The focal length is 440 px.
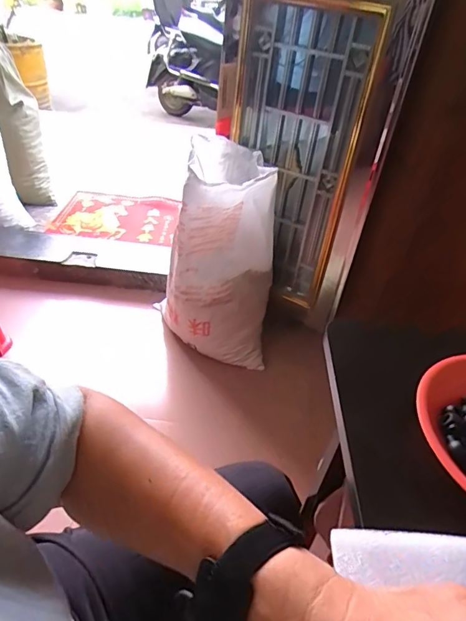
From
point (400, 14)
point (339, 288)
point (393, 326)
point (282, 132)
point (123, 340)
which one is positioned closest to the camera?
point (400, 14)

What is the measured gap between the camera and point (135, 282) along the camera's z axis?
1679 millimetres

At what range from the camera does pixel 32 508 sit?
277mm

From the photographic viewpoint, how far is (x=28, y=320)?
1.788 metres

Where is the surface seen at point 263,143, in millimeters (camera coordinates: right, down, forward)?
(92, -501, 1317)

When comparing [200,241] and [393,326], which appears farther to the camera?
[393,326]

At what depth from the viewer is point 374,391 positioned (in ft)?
5.557

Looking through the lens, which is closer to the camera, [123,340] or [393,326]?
[393,326]

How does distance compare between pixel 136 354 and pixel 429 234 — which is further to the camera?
pixel 136 354

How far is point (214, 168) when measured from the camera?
4.247 feet

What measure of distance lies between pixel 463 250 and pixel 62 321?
1.495m

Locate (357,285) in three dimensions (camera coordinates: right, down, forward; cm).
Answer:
(41.0, -8.1, 144.4)

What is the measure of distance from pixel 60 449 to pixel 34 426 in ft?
0.093

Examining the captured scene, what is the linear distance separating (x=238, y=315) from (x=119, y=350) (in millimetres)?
684

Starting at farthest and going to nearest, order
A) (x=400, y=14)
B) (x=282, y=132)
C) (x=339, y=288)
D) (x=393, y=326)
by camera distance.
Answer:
(x=393, y=326)
(x=339, y=288)
(x=282, y=132)
(x=400, y=14)

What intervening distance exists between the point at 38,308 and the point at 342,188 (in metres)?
1.256

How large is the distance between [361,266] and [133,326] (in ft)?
2.931

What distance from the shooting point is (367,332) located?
5.189ft

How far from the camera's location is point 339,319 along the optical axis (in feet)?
5.030

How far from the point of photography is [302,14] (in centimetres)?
108.2

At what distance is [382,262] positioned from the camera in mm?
1402

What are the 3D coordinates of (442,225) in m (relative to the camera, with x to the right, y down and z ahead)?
(0.631, -0.256, 1.324)

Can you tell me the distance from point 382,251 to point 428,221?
0.157m
